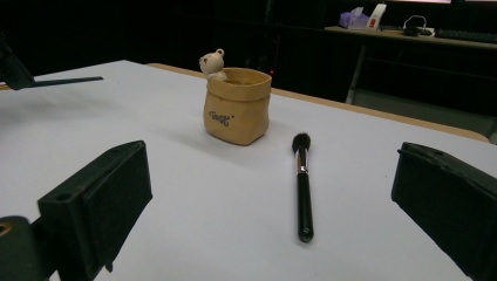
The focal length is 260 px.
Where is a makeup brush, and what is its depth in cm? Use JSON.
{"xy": [300, 144], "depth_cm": 29.2}
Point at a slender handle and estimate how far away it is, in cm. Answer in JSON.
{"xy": [306, 230], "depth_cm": 18.7}
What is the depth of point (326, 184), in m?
0.254
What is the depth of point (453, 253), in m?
0.070
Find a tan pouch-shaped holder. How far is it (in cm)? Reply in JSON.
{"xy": [237, 97], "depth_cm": 28.2}
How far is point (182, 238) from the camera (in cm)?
19.0
